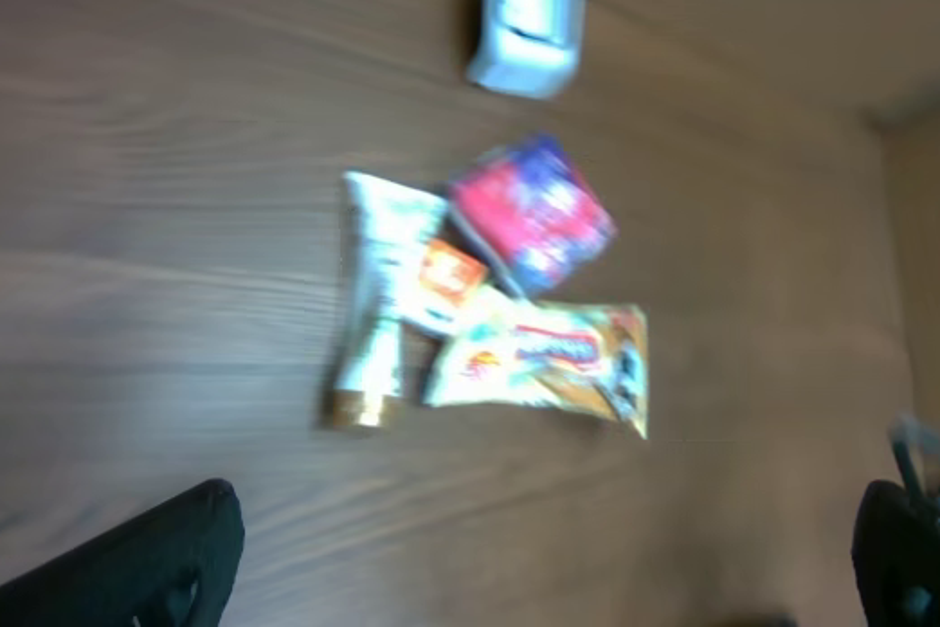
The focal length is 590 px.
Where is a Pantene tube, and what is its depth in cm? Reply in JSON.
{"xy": [400, 211], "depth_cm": 49.4}
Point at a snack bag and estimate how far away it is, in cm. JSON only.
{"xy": [541, 355], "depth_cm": 52.5}
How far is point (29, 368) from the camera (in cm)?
36.9
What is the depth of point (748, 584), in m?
0.687
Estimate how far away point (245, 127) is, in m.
0.464
